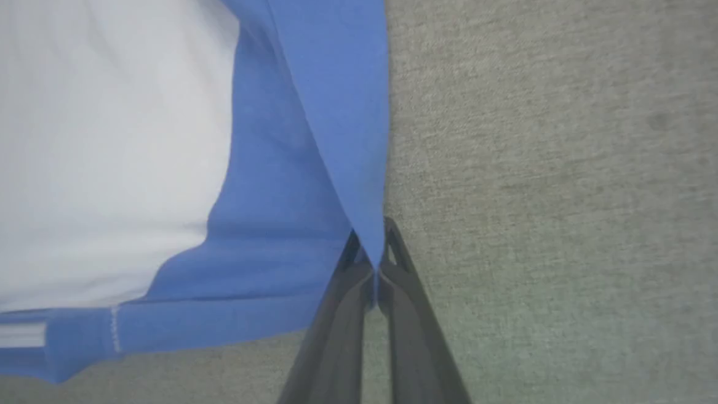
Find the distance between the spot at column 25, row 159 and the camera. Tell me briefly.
Maybe 5.1 inches.
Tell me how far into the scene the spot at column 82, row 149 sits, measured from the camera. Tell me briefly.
Roughly 4.9 inches.
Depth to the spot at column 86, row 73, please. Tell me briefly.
It's roughly 4.8 inches from the lens.
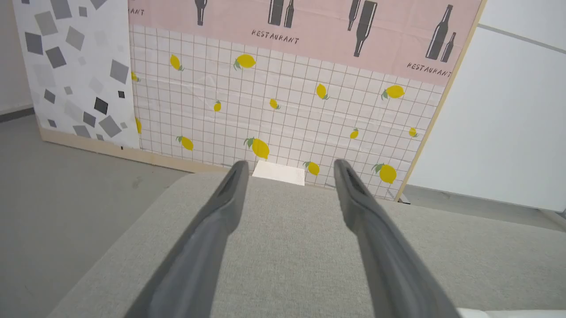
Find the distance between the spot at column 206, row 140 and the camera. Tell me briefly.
Maybe 39.9 inches.
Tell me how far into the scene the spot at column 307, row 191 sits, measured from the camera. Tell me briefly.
Roughly 18.9 inches.
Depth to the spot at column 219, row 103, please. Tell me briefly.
It's roughly 36.7 inches from the lens.
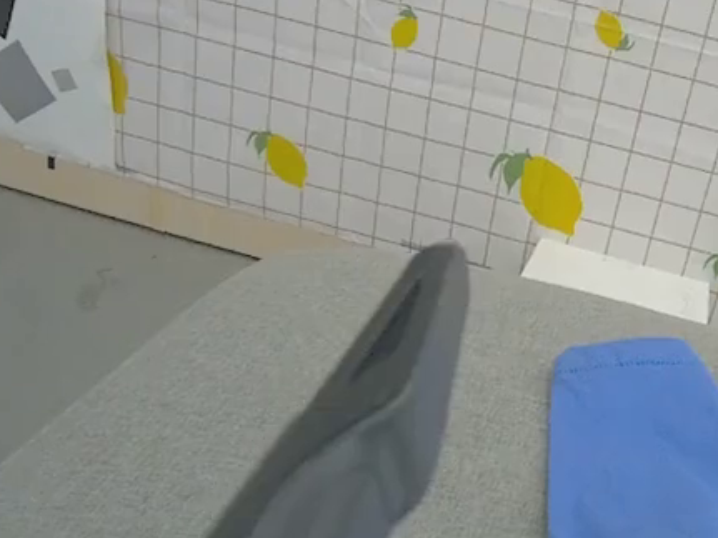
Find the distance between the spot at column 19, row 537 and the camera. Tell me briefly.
Maybe 12.8 inches.
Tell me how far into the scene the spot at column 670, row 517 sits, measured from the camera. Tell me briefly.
Roughly 12.3 inches.
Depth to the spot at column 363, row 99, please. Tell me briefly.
It's roughly 40.9 inches from the lens.
